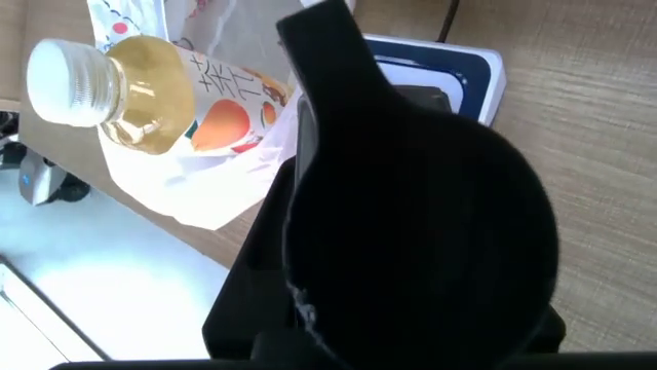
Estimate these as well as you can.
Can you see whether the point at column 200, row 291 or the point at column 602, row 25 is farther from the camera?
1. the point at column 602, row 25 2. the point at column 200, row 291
2. the point at column 200, row 291

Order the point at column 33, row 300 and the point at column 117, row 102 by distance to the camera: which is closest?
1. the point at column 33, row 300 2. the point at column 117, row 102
2. the point at column 117, row 102

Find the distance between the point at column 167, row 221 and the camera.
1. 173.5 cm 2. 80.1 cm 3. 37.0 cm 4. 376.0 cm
3. 37.0 cm

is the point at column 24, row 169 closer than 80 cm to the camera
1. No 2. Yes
1. No

